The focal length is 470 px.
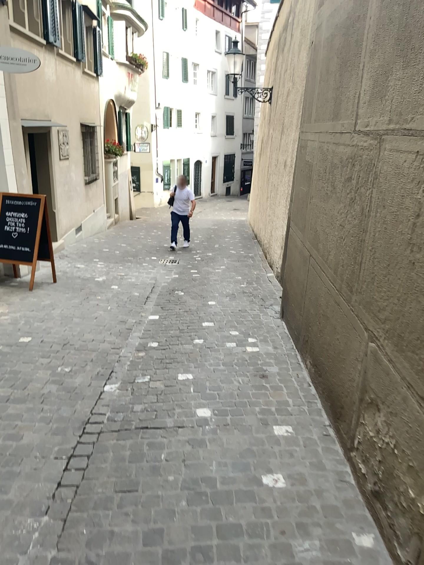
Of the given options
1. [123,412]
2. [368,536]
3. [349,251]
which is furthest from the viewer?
[123,412]

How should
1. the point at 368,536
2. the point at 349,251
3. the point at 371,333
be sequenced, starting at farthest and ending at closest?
the point at 349,251 > the point at 371,333 > the point at 368,536

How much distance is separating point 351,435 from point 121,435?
1238 mm

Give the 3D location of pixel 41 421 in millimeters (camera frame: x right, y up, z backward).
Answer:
(-986, -847, -2742)

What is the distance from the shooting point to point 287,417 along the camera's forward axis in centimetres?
286

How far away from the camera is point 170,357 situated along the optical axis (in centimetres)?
377

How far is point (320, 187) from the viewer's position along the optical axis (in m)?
3.43

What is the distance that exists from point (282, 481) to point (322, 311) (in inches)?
49.9

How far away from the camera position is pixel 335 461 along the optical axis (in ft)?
7.91

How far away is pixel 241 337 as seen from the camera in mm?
4277

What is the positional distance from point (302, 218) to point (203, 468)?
2.49 metres

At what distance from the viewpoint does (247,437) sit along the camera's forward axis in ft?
8.63

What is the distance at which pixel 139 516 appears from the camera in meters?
2.00

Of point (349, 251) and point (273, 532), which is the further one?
point (349, 251)

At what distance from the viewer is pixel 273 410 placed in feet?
9.63

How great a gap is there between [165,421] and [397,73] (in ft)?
7.10

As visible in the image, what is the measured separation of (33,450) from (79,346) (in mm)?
1521

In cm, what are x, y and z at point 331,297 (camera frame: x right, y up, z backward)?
(76, -14, -297)

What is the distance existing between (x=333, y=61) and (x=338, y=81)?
0.83 feet

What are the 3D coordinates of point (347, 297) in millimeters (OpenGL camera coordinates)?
(755, -121, -2621)

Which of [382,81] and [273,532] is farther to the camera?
[382,81]

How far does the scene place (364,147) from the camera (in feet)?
7.97
